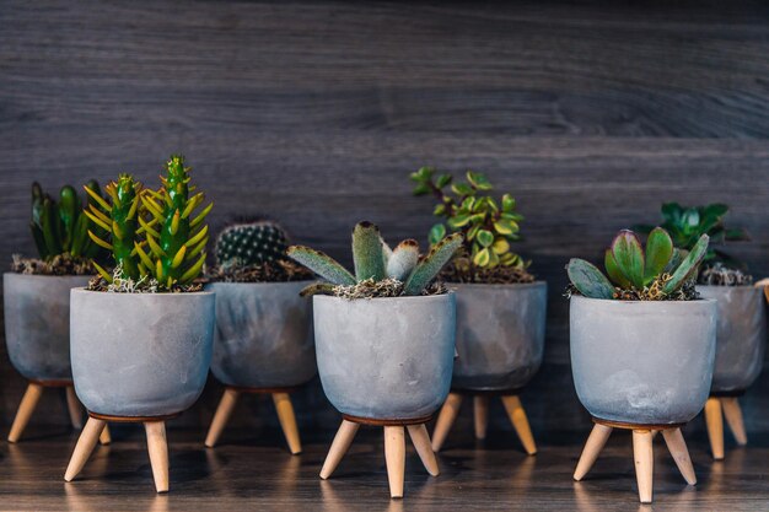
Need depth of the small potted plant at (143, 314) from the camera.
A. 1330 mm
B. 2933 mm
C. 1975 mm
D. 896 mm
D
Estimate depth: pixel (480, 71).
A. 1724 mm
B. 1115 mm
B
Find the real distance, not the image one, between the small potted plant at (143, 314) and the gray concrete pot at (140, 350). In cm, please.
2.3 cm.
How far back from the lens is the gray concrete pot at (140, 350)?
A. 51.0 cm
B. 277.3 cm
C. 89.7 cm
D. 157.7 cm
C
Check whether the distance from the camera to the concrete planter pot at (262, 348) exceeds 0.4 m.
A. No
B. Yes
B
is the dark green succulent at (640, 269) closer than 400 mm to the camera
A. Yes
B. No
B
